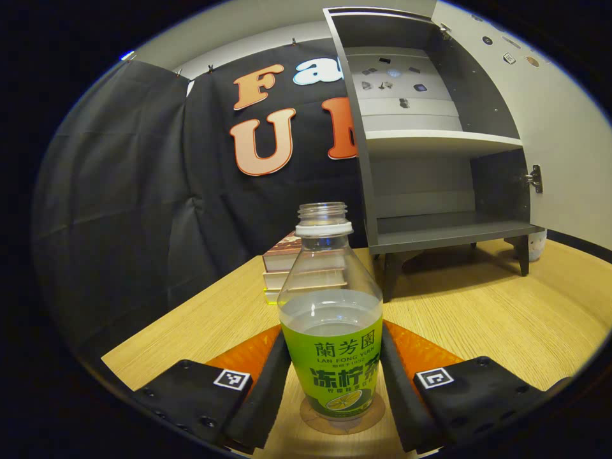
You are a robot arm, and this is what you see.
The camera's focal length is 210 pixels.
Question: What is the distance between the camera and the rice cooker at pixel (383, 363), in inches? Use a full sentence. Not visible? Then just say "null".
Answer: null

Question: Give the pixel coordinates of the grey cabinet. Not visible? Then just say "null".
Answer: (437, 222)

